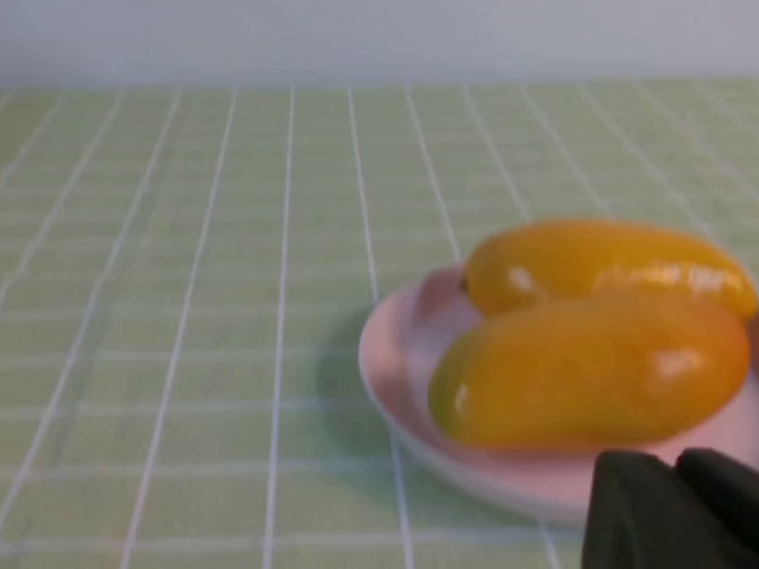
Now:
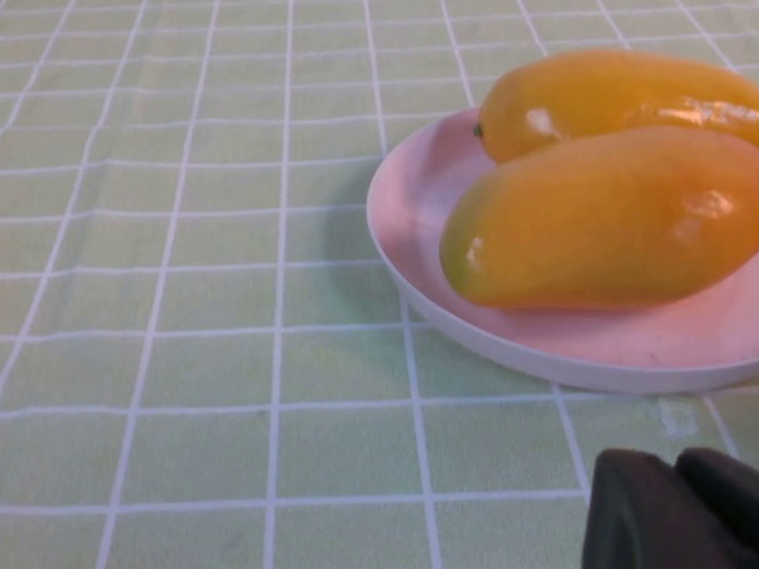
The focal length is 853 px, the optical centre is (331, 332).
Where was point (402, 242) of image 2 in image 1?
[393, 384]
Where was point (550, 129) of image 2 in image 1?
[530, 287]
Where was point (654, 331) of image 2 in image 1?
hidden
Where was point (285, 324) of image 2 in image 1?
[279, 460]
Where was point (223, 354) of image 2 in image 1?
[218, 490]
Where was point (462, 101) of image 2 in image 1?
[448, 253]
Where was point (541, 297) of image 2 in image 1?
[525, 436]
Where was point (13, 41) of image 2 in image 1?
[27, 196]
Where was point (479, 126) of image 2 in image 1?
[464, 281]
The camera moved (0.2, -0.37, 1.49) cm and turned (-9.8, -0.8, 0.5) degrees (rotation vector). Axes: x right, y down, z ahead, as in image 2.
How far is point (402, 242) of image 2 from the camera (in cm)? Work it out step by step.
Same point in image 1: (393, 384)
Lens distortion: small
Corrected for the turn = (393, 384) rotated by (9.8, 0.8, -0.5) degrees = (405, 237)
Parallax in y = 237 − 242 = -5 px, too small to triangulate
Depth by eye ≈ 34.7 cm
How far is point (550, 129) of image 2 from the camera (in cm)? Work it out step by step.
Same point in image 1: (530, 287)
Lens distortion: small
Corrected for the turn = (530, 287) rotated by (9.8, 0.8, -0.5) degrees = (547, 136)
Parallax in y = 136 − 129 = 7 px, too small to triangulate
Depth by eye ≈ 32.8 cm
